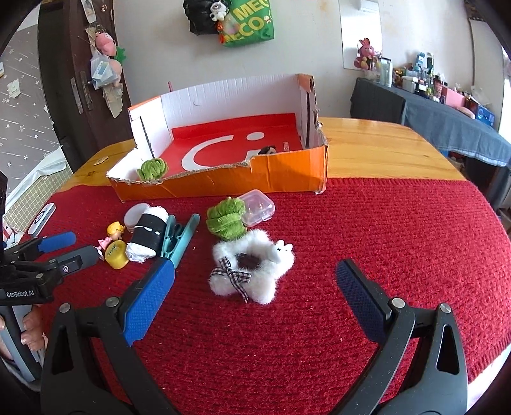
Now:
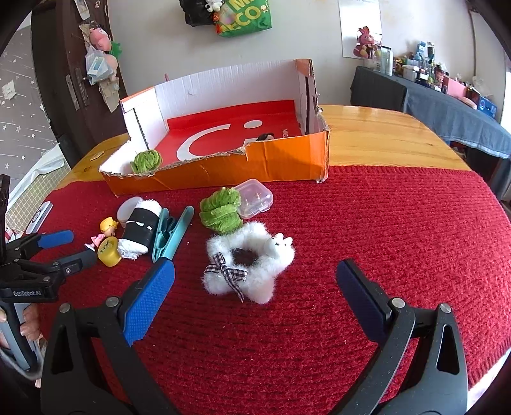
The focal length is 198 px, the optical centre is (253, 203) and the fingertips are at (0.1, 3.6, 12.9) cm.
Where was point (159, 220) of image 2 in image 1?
[166, 226]
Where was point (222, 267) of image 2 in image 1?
[228, 270]
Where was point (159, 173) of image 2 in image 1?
[168, 181]
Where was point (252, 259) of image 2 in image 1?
[256, 263]
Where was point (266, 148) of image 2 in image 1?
[269, 161]
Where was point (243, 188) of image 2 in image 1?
[246, 198]
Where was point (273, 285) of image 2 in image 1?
[274, 287]
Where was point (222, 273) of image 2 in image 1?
[227, 275]
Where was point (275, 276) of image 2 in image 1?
[276, 279]
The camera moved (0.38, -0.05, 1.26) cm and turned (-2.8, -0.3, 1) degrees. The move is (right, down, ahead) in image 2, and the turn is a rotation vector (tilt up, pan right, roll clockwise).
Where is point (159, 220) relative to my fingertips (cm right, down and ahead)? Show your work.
Match in image 1: (166, 226)
Lens distortion: too large to triangulate
Estimated depth ≈ 16.7 cm
Right of the camera ≈ -8.7 cm
Down from the camera ≈ 1.6 cm
Offset = (right, down, depth) - fingertips = (-8.7, 1.6, 16.7) - (0.1, 3.6, 12.9) = (-8.8, -2.0, 3.8) cm
Between the fingers? no
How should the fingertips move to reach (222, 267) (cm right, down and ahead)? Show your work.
Match in image 1: (228, 270)
Lens distortion: small
Without the rotation = (228, 270) rotated by (2.8, 0.3, -1) degrees = (230, 260)
Parallax in x = 230 - 222 = 8 px, too small to triangulate
Estimated depth ≈ 12.0 cm
Right of the camera ≈ -2.0 cm
Down from the camera ≈ 4.1 cm
Offset = (right, down, depth) - fingertips = (-2.0, 4.1, 12.0) - (0.1, 3.6, 12.9) = (-2.1, 0.5, -0.9) cm
Between the fingers? maybe
